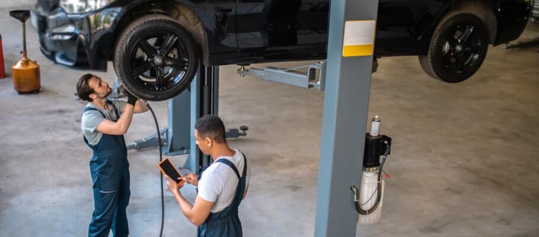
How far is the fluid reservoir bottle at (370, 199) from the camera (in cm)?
379.9
